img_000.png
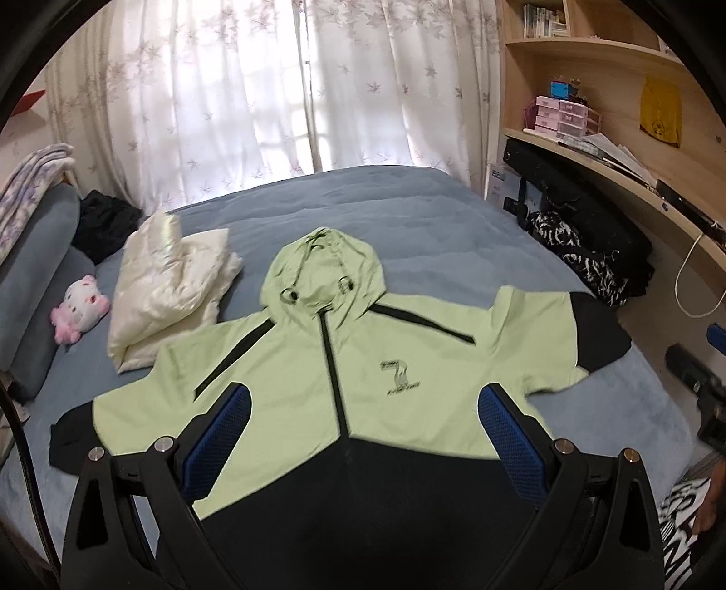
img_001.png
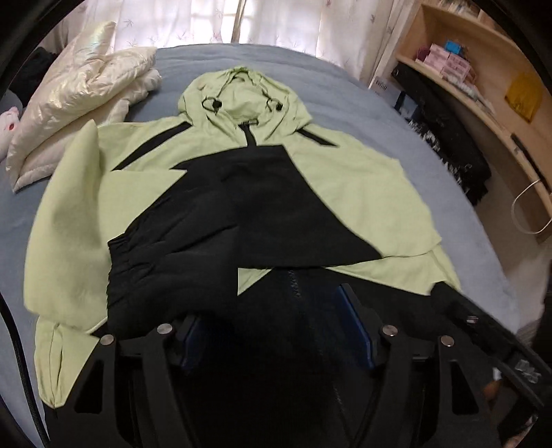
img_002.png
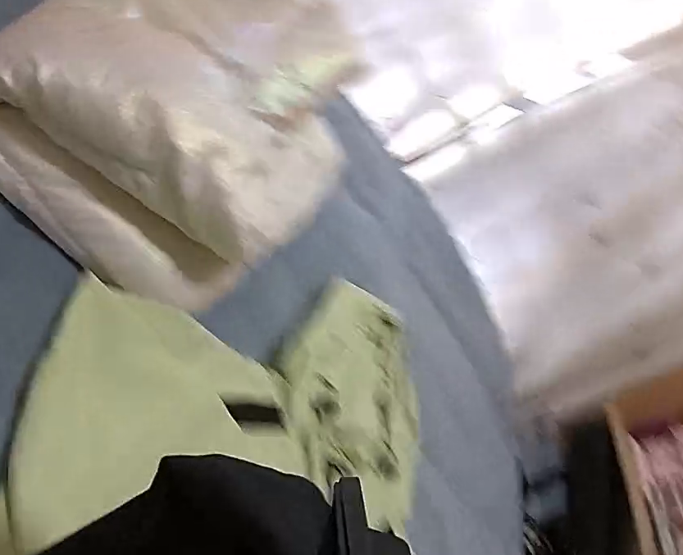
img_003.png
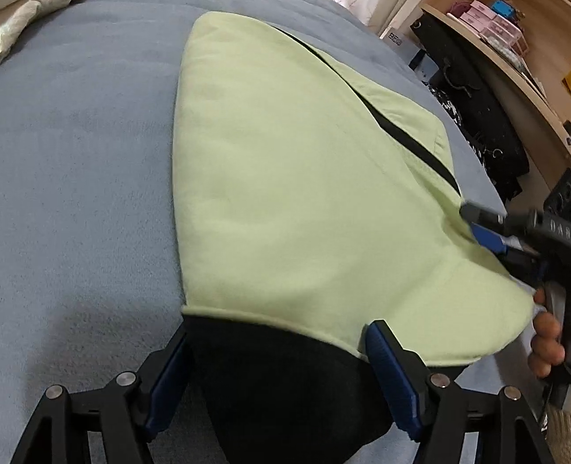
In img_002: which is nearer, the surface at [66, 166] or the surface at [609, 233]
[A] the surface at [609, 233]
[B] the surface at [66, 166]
B
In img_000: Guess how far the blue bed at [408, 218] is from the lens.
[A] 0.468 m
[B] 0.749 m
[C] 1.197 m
B
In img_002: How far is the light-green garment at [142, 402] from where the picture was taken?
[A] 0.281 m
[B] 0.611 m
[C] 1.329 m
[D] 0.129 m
A
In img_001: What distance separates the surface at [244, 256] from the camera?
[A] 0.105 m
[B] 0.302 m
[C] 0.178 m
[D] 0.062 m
C
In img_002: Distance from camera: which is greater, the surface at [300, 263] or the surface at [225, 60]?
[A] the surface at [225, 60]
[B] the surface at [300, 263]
B
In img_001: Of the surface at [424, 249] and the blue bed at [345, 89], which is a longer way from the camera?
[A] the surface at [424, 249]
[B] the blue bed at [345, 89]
B
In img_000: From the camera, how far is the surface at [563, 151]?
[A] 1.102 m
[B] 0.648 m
B
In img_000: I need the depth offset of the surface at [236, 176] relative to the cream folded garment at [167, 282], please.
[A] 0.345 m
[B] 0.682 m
B
